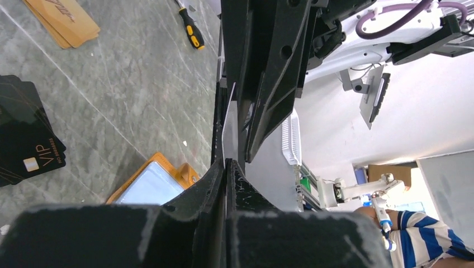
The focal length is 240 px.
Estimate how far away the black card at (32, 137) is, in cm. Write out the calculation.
True size ≈ 8.6 cm
Opposite edges: (32, 85), (32, 176)
Apparent size = 176 - 85 = 91 px
Distance from the camera = focal length * true size / apparent size = 240 * 8.6 / 91 = 22.7 cm
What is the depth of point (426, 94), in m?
1.352
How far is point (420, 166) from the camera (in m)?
2.304
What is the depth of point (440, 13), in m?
0.355
